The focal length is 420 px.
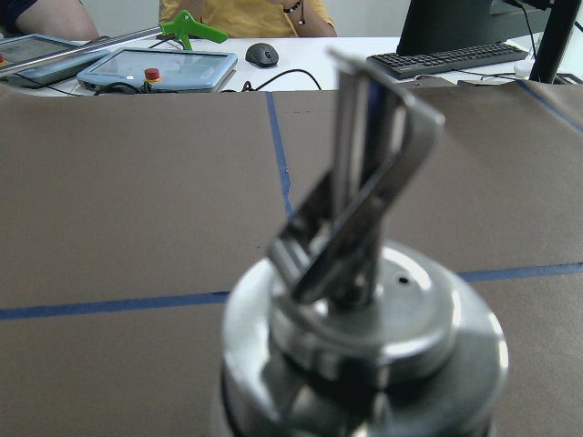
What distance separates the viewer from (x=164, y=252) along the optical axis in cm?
34.5

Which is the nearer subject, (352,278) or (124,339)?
(352,278)

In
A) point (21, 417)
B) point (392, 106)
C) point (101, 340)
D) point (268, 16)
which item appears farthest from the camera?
point (268, 16)

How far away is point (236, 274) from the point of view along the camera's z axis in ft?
1.074

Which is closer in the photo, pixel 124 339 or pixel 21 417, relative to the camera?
pixel 21 417

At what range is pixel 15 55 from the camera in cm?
95.3

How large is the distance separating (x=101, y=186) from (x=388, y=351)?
0.363 m

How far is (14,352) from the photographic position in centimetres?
26.6

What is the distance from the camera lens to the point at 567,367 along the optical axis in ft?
0.880

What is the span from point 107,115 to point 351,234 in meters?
0.509

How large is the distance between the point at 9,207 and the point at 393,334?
1.264ft

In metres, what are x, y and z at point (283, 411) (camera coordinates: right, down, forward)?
(-0.003, 0.066, 0.143)

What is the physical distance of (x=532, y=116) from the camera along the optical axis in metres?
0.586

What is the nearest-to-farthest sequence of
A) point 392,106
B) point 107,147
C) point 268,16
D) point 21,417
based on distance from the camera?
1. point 392,106
2. point 21,417
3. point 107,147
4. point 268,16

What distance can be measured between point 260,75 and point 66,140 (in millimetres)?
572

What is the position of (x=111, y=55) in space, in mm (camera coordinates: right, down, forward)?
(-420, -376, 976)

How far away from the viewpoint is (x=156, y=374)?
10.12 inches

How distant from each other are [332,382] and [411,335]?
0.105 ft

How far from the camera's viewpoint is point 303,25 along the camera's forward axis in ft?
4.265

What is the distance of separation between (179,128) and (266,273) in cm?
39.3

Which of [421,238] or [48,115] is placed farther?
[48,115]

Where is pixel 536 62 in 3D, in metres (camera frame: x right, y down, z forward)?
(0.435, -0.277, 0.751)

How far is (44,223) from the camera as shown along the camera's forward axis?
1.214 ft
